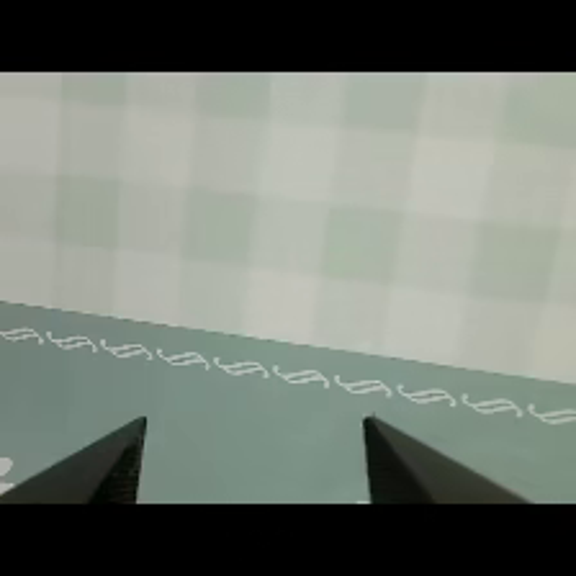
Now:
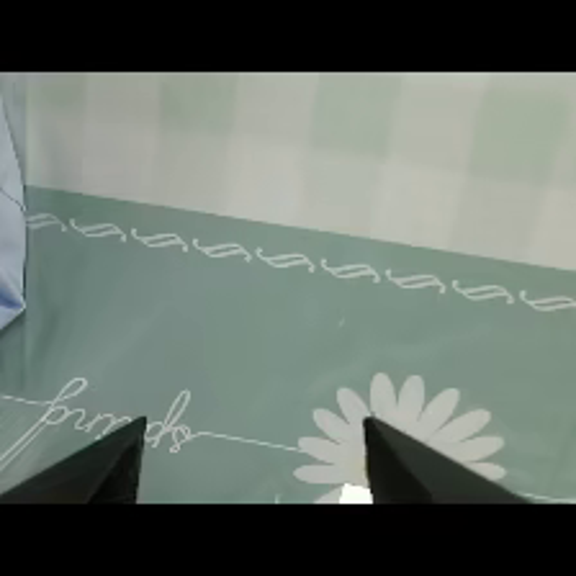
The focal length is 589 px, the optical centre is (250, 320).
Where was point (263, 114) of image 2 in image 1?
[277, 245]
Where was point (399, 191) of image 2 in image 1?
[406, 312]
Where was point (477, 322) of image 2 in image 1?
[488, 435]
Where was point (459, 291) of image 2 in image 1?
[468, 405]
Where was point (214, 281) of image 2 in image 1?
[234, 397]
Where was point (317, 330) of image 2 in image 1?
[333, 443]
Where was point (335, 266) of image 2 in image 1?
[349, 381]
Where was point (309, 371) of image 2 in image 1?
[327, 484]
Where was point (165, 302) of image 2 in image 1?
[188, 417]
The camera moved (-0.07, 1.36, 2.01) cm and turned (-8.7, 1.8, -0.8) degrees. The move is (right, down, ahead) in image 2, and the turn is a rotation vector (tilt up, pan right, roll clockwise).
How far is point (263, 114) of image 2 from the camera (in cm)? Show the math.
Match in image 1: (277, 245)
Lens distortion: small
With the camera's turn undone = (277, 245) rotated by (8.7, -1.8, 0.8) degrees = (261, 152)
Shift in y = 152 − 114 = 38 px
Pixels from centre = 152 − 320 = -168 px
Depth = (focal length × move down − pixels from centre × move ahead) / shift = (589 × 1.36 − (-168) × 2.01) / 38 = (801.04 − (-337.68)) / 38 = 1138.72 / 38 = 30.0 cm
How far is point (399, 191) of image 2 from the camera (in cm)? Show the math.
Match in image 1: (406, 312)
Lens distortion: small
With the camera's turn undone = (406, 312) rotated by (8.7, -1.8, 0.8) degrees = (389, 224)
Shift in y = 224 − 191 = 33 px
Pixels from centre = 224 − 320 = -96 px
Depth = (focal length × move down − pixels from centre × move ahead) / shift = (589 × 1.36 − (-96) × 2.01) / 33 = (801.04 − (-192.96)) / 33 = 994 / 33 = 30.1 cm
